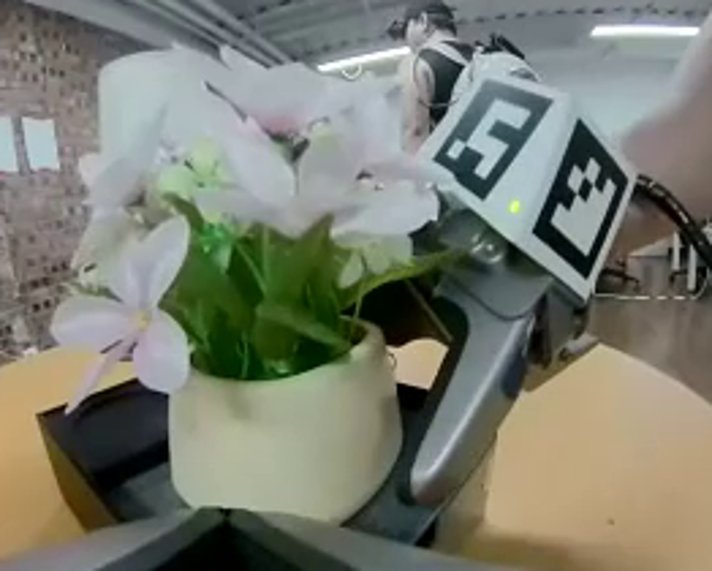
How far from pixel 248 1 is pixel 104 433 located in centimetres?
428.2

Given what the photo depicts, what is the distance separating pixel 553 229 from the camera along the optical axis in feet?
0.524

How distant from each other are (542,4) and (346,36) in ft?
7.262

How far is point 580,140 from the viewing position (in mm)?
156

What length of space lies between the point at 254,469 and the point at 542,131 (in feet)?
0.571

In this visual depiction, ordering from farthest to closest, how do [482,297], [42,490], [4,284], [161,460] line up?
[4,284] → [42,490] → [161,460] → [482,297]

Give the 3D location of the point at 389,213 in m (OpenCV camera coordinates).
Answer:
(0.011, -0.023, 0.136)

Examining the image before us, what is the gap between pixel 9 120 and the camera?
1507 mm

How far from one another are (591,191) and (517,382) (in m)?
0.080

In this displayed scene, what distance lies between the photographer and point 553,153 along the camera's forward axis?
0.153 meters

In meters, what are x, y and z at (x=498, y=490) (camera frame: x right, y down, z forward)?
(0.115, 0.151, 0.300)

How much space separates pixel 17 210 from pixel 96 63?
1211 mm

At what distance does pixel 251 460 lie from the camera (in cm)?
15.4

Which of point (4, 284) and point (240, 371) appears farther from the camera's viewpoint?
point (4, 284)

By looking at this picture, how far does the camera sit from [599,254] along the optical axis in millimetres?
169

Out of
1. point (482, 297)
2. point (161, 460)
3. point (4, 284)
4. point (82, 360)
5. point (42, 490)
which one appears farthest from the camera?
point (4, 284)

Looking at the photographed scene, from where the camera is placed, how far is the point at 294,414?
15.4 cm

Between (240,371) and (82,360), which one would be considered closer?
(240,371)

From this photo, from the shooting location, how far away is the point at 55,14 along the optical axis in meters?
1.758

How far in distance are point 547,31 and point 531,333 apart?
569.4 cm

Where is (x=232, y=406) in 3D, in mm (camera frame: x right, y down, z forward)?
(-47, 48, 152)

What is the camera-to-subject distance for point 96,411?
0.251 metres
